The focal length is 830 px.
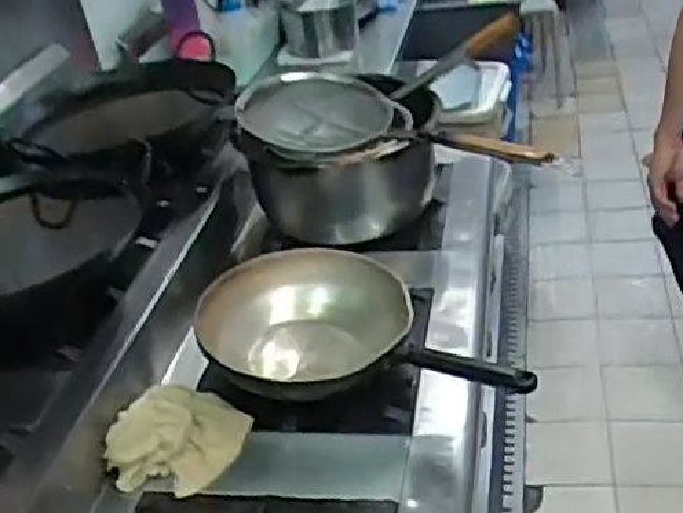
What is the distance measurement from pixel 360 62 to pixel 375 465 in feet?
4.92

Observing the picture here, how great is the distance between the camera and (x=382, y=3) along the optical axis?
2.43 meters

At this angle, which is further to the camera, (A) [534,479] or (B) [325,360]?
(A) [534,479]

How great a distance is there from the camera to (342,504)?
96.9 cm

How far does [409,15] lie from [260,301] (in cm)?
164.0

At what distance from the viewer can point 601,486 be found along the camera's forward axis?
2.06 meters

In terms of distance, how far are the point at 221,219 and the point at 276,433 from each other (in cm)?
55.4

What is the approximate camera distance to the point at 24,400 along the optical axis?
44.04 inches

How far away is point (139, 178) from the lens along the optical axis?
143.8 centimetres

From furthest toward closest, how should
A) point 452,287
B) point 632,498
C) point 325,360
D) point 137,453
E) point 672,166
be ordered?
1. point 632,498
2. point 672,166
3. point 452,287
4. point 325,360
5. point 137,453

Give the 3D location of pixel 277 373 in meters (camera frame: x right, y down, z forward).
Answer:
(-0.090, 0.164, 1.177)

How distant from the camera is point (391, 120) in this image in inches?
57.50

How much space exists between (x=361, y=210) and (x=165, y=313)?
37.7 cm

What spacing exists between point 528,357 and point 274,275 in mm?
1495

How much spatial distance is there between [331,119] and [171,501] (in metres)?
0.72

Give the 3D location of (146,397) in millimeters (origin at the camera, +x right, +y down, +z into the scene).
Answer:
(-252, 183, 1093)

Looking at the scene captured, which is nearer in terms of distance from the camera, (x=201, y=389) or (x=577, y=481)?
(x=201, y=389)

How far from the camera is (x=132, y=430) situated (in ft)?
3.44

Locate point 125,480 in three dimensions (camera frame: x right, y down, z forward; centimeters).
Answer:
(-26.5, 27.6, 104.1)

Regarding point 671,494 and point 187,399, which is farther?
point 671,494

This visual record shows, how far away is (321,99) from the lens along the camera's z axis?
1.46 metres

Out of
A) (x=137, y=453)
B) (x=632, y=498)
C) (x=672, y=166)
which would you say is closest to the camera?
(x=137, y=453)

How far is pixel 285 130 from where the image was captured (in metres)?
1.43
